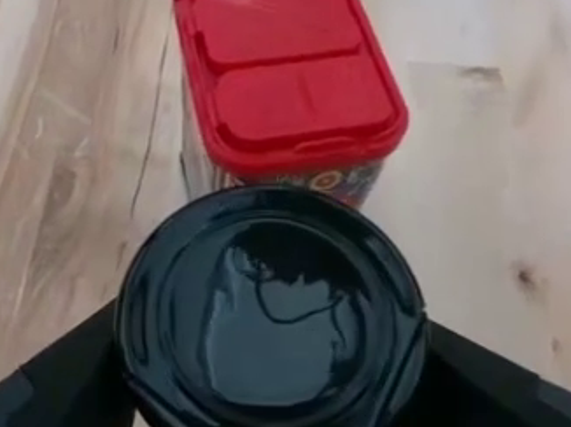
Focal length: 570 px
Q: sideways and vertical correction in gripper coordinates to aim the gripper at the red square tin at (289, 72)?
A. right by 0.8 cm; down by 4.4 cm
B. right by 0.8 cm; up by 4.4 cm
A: B
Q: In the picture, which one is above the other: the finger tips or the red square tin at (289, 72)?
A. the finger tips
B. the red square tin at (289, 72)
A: B
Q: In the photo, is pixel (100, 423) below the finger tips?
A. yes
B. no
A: A
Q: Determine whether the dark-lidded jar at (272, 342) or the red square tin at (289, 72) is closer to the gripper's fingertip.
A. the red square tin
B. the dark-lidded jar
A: B
